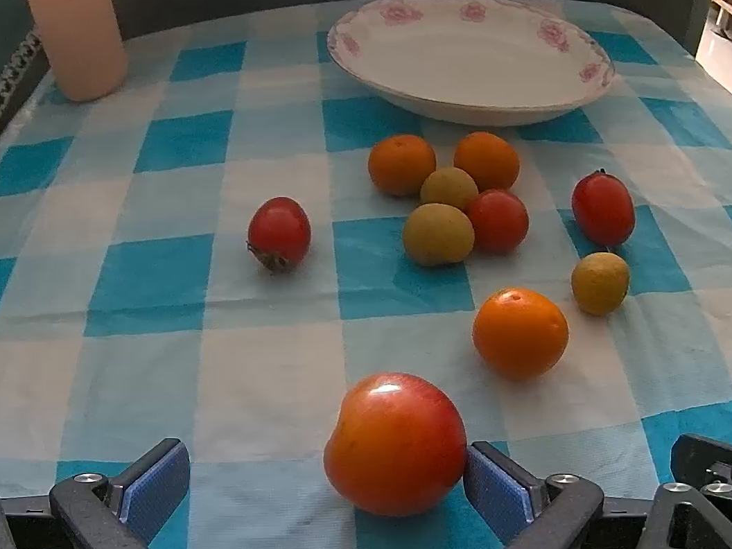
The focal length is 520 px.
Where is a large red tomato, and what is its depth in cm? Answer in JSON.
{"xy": [396, 443], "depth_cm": 12.9}
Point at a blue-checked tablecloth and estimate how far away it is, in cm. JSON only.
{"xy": [192, 294], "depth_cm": 22.1}
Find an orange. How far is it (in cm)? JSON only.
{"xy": [519, 333], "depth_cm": 17.0}
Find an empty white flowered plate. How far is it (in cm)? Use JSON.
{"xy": [469, 55], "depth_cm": 31.5}
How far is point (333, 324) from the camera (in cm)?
20.7
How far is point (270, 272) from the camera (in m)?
0.225
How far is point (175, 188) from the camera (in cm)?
26.4
